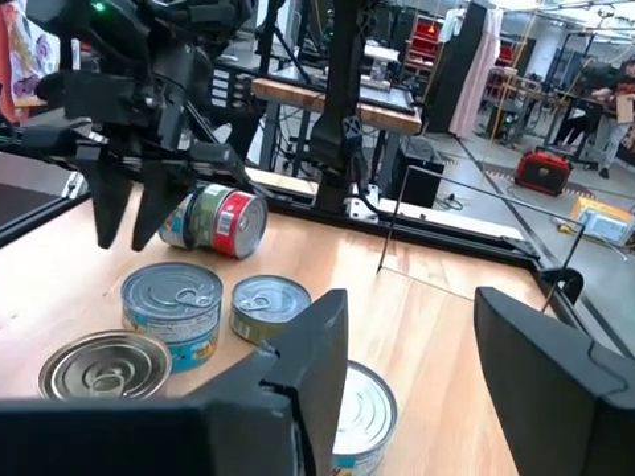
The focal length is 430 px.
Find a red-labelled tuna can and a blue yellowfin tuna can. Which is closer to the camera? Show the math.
Red-labelled tuna can: at (241, 216), depth ≈ 56.3 cm
Blue yellowfin tuna can: at (171, 290), depth ≈ 39.8 cm
Depths: 39.8 < 56.3
Closer to the camera: blue yellowfin tuna can
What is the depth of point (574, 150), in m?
4.928
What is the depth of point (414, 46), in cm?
448.0
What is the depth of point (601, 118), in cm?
473.7
